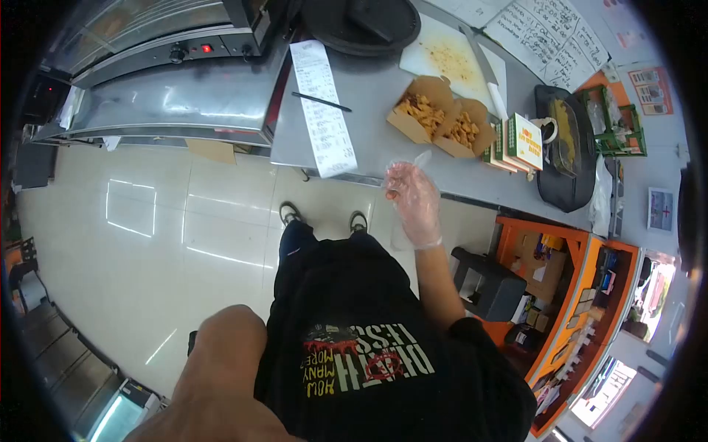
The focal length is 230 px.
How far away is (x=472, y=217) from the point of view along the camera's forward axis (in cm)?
149.1

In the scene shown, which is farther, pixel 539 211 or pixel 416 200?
pixel 539 211

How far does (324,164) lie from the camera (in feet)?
1.464

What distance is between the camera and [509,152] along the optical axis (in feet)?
1.288

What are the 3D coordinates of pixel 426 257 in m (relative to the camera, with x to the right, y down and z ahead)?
(0.126, 0.063, 0.367)

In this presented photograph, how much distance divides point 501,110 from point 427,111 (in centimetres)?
26.8

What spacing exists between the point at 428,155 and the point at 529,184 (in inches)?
19.09

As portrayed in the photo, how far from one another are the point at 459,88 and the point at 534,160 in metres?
0.268

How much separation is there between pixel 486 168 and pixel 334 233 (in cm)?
103.1

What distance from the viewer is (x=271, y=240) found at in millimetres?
1281

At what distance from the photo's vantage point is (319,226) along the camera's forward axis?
136.8 centimetres

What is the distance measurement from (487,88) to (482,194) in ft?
1.036

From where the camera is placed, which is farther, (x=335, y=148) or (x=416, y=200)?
(x=335, y=148)

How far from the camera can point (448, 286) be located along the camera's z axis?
0.367 meters

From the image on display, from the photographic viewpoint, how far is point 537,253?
1165 mm

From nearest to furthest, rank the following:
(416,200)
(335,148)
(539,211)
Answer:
1. (416,200)
2. (335,148)
3. (539,211)

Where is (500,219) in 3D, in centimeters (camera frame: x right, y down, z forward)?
(111.9, -0.2, 144.8)

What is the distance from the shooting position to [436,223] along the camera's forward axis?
34.2 centimetres

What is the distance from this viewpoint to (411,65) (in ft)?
1.472

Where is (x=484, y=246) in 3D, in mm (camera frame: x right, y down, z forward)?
(1006, 196, 1505)

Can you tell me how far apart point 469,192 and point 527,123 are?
0.775 ft

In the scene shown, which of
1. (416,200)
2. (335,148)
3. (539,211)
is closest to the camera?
(416,200)

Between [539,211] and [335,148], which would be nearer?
[335,148]
